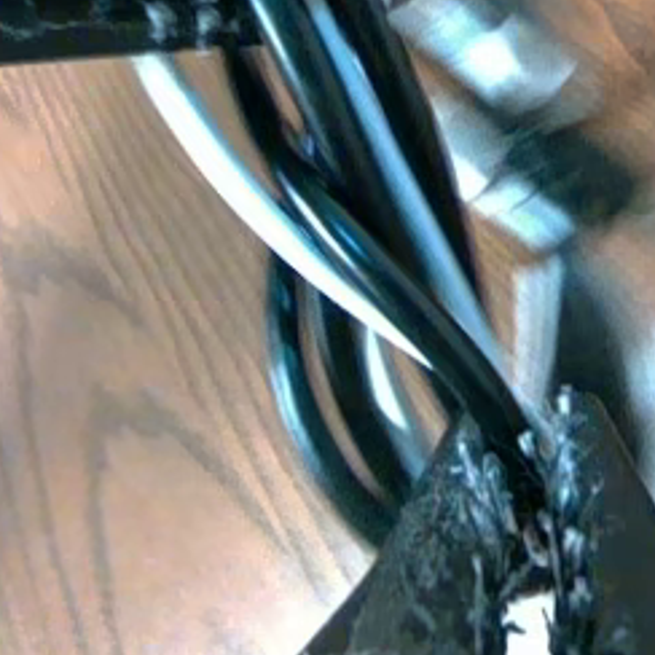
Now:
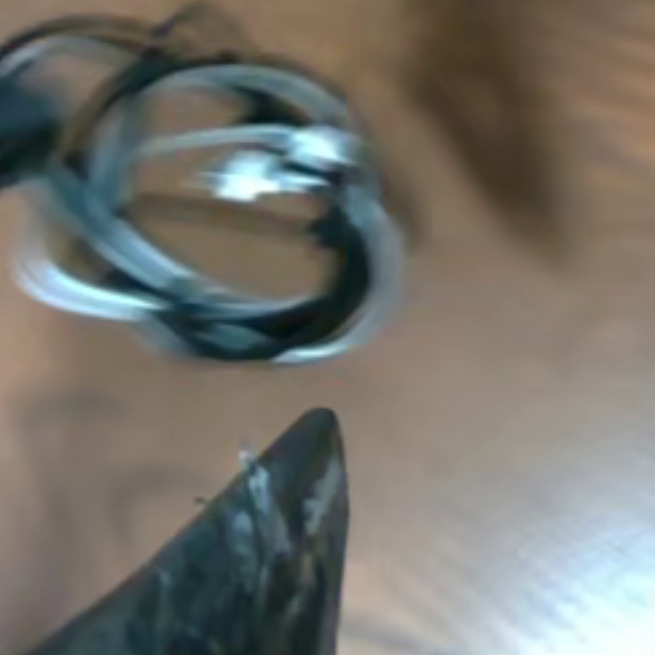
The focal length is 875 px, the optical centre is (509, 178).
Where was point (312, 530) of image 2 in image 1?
on the gripper
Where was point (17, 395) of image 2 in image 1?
[16, 240]
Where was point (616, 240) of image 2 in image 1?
out of view
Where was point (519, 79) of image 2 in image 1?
out of view
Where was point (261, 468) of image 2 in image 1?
on the gripper
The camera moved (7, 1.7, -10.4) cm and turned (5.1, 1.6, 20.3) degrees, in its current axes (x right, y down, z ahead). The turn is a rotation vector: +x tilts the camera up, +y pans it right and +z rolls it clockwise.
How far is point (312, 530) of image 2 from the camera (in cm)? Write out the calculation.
Match in image 1: it moves with the camera, so can't triangulate
Depth ≈ 8.2 cm
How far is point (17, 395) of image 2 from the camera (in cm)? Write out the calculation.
Match in image 1: (16, 240)
Lens distortion: small
With the camera's turn undone = (16, 240) rotated by (-5.1, -1.6, -20.3) degrees = (42, 497)
Parallax in y = 497 - 395 = 102 px
Pixels from centre = 497 - 178 = 319 px
Depth = (focal length * move down - pixels from centre * move ahead) / parallax = (875 * 1.7 - 319 * (-10.4)) / 102 = (1487.5 - (-3317.6)) / 102 = 4805.1 / 102 = 47.1 cm
